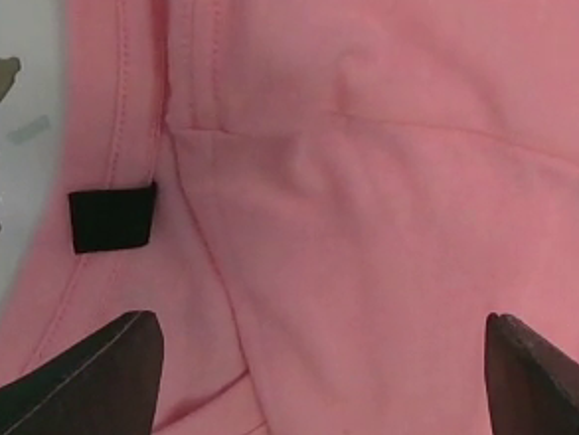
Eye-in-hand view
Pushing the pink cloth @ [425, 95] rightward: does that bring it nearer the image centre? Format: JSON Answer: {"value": "no"}
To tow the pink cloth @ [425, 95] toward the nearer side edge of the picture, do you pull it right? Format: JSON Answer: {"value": "yes"}
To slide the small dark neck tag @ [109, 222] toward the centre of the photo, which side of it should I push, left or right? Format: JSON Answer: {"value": "left"}
